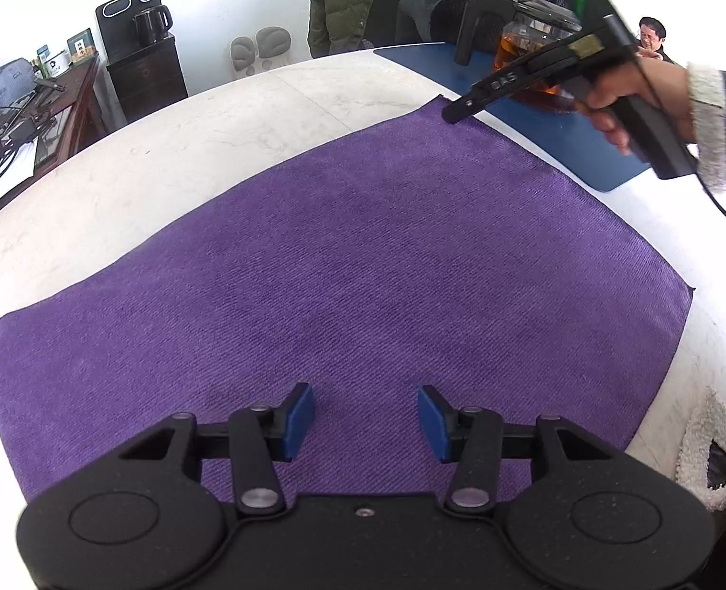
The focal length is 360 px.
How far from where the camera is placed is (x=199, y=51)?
1.257 metres

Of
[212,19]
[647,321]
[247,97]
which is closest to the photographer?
[647,321]

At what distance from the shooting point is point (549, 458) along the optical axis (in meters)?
0.067

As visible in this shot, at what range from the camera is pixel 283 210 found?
227mm

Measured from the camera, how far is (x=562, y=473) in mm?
59

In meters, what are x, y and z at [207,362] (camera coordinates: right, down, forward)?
(-0.078, 0.033, 0.164)

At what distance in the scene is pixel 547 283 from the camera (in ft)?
0.644

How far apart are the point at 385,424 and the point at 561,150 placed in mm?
303

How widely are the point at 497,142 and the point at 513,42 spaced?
0.159 meters

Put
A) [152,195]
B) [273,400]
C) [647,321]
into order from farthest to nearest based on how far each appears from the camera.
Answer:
1. [152,195]
2. [647,321]
3. [273,400]

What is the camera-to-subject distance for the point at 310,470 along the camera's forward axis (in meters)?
0.138

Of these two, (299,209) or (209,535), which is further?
(299,209)

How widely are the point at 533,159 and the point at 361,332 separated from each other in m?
0.221

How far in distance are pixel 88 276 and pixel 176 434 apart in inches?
7.80

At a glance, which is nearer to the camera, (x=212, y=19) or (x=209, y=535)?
(x=209, y=535)

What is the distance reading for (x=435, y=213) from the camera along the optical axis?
0.741ft

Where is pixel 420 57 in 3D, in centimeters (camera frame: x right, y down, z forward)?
(7.8, -32.9, 40.6)

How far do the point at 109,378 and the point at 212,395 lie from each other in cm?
6.8

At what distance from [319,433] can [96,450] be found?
12.1 cm

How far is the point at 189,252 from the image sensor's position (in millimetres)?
209

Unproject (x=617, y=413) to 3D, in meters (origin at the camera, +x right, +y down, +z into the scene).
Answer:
(0.138, 0.063, 0.148)

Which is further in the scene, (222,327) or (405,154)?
(405,154)

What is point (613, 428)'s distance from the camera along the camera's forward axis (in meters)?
0.144
